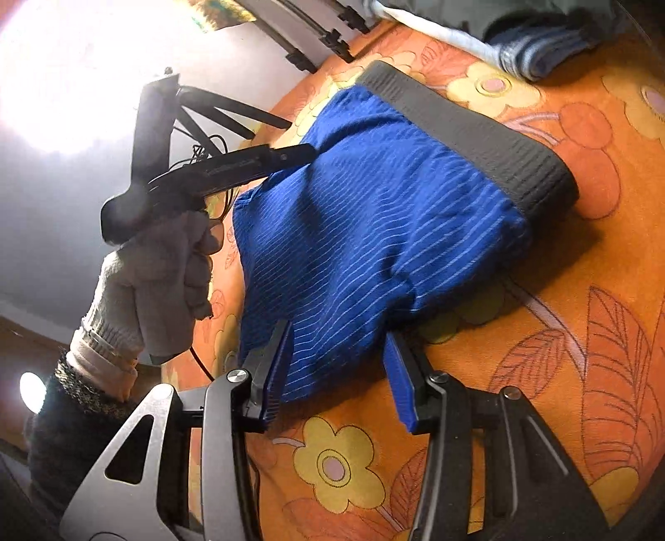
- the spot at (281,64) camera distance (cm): 31
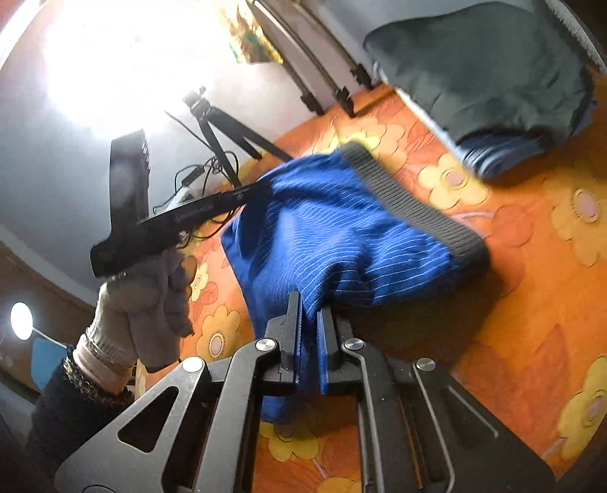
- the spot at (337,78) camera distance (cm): 35
